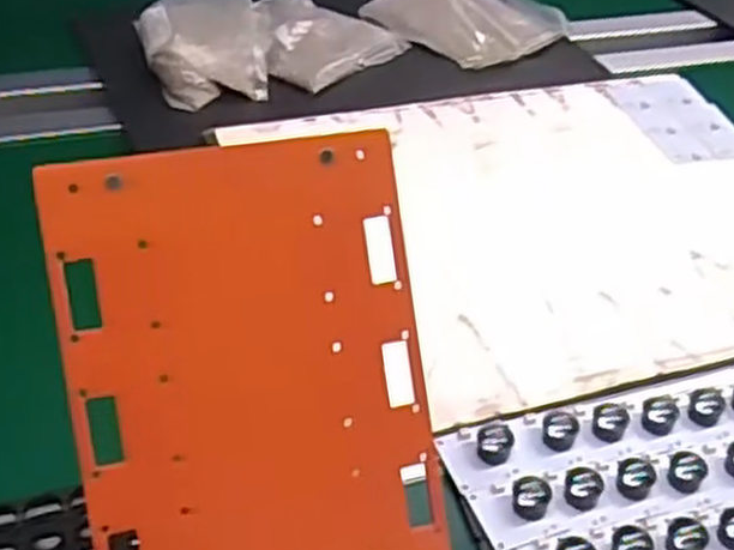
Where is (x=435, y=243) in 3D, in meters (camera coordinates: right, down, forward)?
(0.053, -0.024, 0.735)

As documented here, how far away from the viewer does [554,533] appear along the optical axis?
54.1 cm

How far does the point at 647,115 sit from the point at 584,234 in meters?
0.20

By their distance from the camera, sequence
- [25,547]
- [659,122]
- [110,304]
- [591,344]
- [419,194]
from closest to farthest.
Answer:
[110,304], [25,547], [591,344], [419,194], [659,122]

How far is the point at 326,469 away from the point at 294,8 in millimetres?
684

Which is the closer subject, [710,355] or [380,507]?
[380,507]

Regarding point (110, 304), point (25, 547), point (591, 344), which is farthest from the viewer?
point (591, 344)

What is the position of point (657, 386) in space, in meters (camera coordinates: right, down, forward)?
(0.196, 0.075, 0.637)

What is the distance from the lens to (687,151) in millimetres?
856

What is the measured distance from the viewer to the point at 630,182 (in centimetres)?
81.6

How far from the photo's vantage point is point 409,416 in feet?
1.50

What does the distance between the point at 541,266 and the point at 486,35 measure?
1.123ft

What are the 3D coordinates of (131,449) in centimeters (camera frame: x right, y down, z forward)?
(-10.3, 7.7, 42.2)

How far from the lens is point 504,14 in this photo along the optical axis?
39.38 inches

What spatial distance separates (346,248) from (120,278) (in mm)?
103

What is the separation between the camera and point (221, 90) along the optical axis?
878 mm

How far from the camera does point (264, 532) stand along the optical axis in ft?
1.44

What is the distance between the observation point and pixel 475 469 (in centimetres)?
57.4

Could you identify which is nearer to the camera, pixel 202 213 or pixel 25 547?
pixel 202 213

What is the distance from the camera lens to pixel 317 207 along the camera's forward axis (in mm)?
445

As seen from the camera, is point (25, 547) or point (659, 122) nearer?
point (25, 547)

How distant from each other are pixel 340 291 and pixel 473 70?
53.9cm

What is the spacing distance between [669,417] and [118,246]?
367 millimetres
